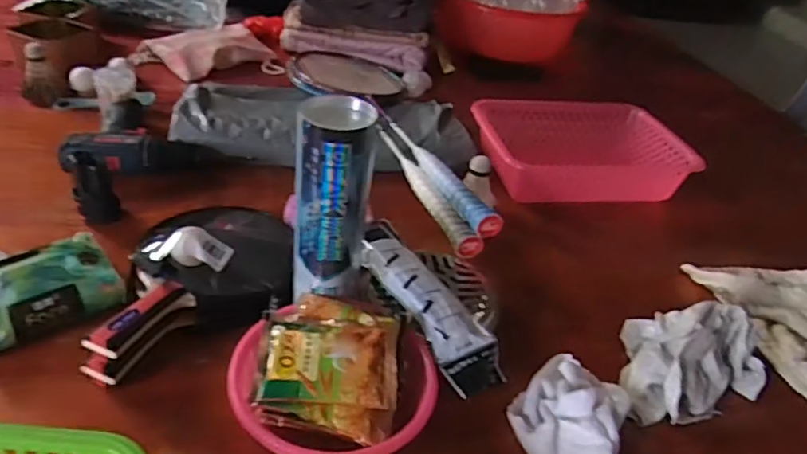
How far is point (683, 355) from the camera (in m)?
0.566
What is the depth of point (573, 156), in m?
0.863
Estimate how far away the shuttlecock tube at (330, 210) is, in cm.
54.1
